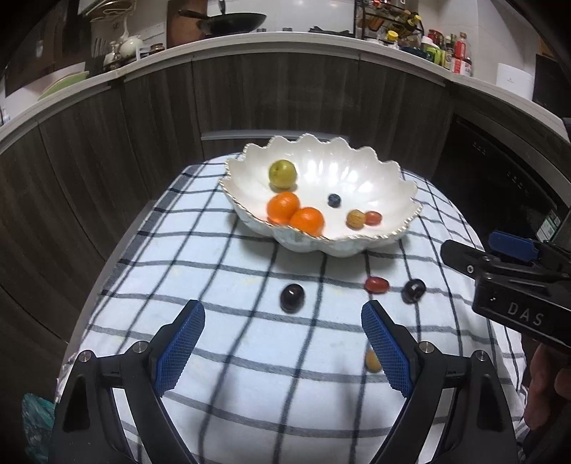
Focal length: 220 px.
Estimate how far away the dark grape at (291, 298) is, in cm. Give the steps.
Real size ≈ 2.5 cm
Opposite edges: (279, 298), (304, 298)
Apparent size = 304 - 279 = 25 px
Depth = focal length · real size / apparent size = 220 · 2.5 / 25 = 22.0 cm
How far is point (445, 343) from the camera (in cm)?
17.5
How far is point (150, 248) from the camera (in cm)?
26.6
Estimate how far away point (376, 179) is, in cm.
34.5
